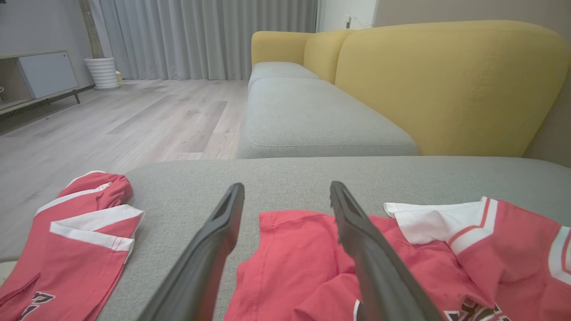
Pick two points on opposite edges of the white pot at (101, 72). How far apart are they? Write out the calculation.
Physical span ~ 28.0 cm
Edges: (91, 75), (115, 70)
Span in the image = sqrt((115 - 91)**2 + (75 - 70)**2) = 25 px
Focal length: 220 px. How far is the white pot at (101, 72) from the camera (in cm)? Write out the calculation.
Distance from the camera = focal length * physical span / span in the image = 220 * 28.0 / 25 = 246.4 cm
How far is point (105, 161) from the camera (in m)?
1.165
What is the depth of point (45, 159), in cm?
114.9
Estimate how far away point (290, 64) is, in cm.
234.6
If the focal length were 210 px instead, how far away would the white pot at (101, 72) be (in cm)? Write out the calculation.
Distance from the camera = focal length * physical span / span in the image = 210 * 28.0 / 25 = 235.2 cm
